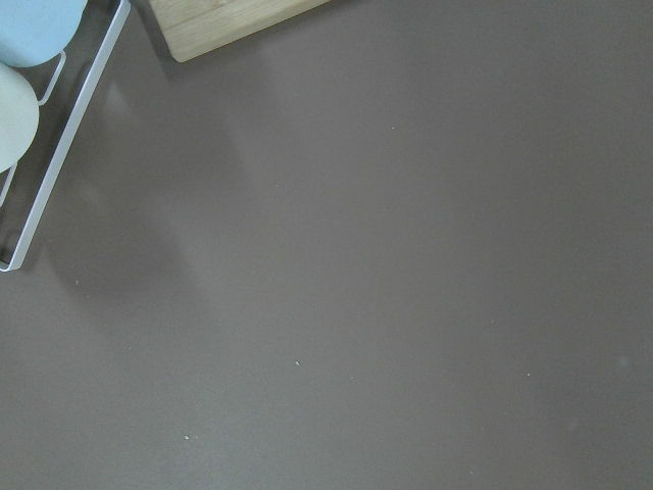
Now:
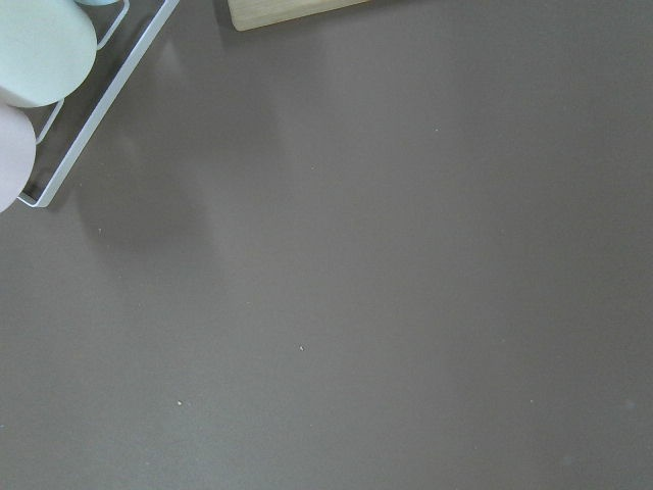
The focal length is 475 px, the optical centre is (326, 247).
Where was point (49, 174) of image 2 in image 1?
[16, 235]
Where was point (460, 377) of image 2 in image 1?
[456, 363]
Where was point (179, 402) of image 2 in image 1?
[186, 437]
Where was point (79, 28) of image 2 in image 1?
[16, 93]
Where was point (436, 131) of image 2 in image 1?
[391, 129]
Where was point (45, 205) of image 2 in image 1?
[17, 267]
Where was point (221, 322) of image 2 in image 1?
[214, 351]
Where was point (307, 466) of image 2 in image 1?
[322, 475]
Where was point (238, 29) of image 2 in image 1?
[178, 60]
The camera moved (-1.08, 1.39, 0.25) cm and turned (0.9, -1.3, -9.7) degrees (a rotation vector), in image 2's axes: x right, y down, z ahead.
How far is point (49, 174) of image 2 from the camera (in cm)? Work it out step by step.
Same point in image 1: (16, 235)
Lens distortion: small
Corrected for the turn = (16, 235) rotated by (-0.9, 1.3, 9.7) degrees = (37, 192)
Disparity in y = 192 - 174 = 18 px
Pixels from centre = 192 - 247 = -55 px
Depth = (focal length · move down - pixels from centre · move ahead) / disparity = (475 · 1.39 - (-55) · 0.25) / 18 = (660.25 - (-13.75)) / 18 = 674 / 18 = 37.4 cm
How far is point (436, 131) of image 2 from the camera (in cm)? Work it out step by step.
Same point in image 1: (391, 129)
Lens distortion: small
Corrected for the turn = (391, 129) rotated by (-0.9, 1.3, 9.7) degrees = (420, 150)
Disparity in y = 150 - 131 = 19 px
Pixels from centre = 150 - 247 = -97 px
Depth = (focal length · move down - pixels from centre · move ahead) / disparity = (475 · 1.39 - (-97) · 0.25) / 19 = (660.25 - (-24.25)) / 19 = 684.5 / 19 = 36.0 cm
